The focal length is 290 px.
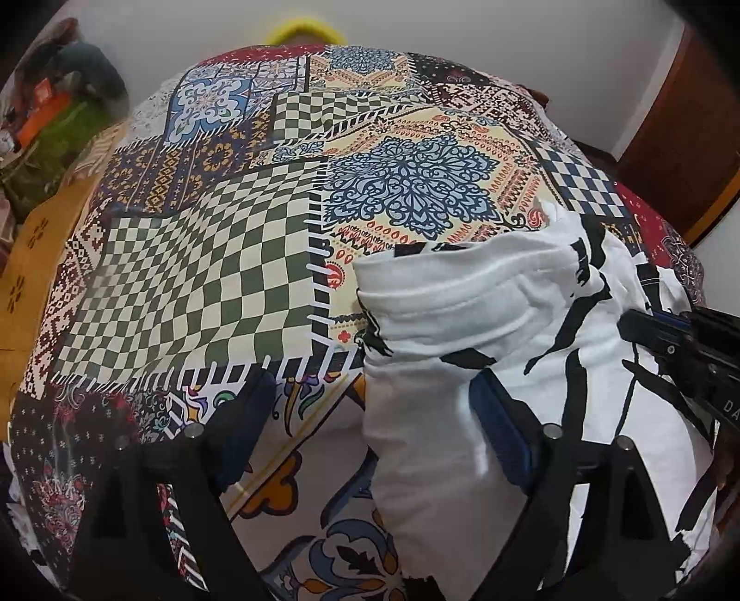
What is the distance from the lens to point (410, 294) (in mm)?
82

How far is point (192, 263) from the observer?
0.17 meters

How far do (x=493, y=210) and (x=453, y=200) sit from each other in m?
0.03

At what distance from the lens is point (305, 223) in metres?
0.16

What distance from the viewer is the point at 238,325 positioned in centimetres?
13.4

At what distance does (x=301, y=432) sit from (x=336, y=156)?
0.22m

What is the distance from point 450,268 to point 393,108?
0.25 metres

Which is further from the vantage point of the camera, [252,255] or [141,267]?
[141,267]

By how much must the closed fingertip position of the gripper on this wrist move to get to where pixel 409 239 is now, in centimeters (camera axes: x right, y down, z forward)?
(2.0, -6.6, 1.5)

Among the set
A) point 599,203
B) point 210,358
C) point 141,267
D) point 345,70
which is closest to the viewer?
point 210,358

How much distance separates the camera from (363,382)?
0.11 metres

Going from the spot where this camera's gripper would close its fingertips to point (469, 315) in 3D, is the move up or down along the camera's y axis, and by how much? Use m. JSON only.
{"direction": "up", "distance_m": 0.030}

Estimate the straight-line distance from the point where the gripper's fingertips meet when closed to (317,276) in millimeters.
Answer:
53

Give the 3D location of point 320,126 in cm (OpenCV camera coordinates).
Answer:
(-5.6, -19.2, 27.2)

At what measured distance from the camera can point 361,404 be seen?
10.7 cm

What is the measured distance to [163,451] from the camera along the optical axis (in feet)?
0.18

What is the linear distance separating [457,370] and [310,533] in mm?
90

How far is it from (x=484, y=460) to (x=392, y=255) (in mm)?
76

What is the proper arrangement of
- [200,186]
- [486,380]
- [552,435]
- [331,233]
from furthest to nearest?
[200,186] > [331,233] > [486,380] > [552,435]

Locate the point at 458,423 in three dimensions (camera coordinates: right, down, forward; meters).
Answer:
(0.031, 0.044, 0.090)

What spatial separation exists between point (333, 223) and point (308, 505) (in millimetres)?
141

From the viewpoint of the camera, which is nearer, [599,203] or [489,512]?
[489,512]

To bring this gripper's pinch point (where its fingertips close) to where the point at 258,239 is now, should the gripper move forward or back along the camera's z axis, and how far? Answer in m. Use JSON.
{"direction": "forward", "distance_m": 0.027}

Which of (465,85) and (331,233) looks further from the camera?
(465,85)

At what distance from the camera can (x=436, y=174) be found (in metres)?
0.18

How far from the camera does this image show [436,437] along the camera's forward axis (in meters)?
0.09

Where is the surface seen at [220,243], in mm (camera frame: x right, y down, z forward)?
(-101, -37, 170)
